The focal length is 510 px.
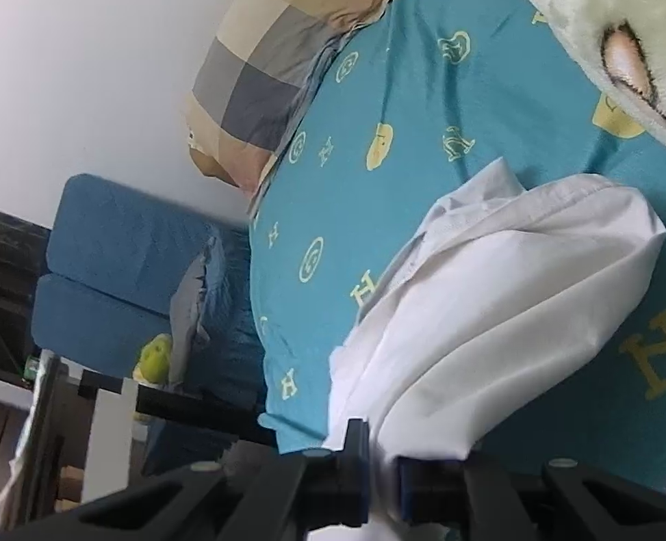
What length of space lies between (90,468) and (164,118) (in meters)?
0.989

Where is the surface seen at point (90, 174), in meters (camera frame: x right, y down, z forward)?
(-0.767, -0.313, 1.461)

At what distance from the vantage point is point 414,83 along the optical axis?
0.676 meters

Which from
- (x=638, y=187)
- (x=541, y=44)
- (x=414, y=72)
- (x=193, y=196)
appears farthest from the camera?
(x=193, y=196)

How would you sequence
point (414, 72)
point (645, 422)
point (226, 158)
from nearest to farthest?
point (645, 422)
point (414, 72)
point (226, 158)

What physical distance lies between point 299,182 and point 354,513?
88.9 cm

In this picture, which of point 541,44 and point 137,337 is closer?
point 541,44

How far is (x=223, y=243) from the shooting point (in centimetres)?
142.1

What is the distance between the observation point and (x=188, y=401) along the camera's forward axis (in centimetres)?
109.6

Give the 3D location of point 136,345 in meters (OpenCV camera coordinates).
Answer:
(-0.677, 0.246, 1.647)

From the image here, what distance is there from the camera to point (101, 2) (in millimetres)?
1164

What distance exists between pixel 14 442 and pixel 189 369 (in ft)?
3.894

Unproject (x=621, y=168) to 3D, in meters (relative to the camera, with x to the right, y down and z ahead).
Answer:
(0.210, -0.079, 0.328)

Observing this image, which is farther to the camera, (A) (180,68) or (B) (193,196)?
(B) (193,196)

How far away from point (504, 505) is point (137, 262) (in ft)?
5.361

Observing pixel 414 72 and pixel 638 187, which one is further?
pixel 414 72

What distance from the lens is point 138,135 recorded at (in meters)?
1.414

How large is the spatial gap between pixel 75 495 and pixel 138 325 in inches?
33.60

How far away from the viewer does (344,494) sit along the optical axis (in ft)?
0.301

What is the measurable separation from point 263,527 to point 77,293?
5.586 ft

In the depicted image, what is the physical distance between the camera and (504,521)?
2.61 inches

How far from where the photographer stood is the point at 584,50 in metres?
0.250

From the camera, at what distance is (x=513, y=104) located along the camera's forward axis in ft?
1.567
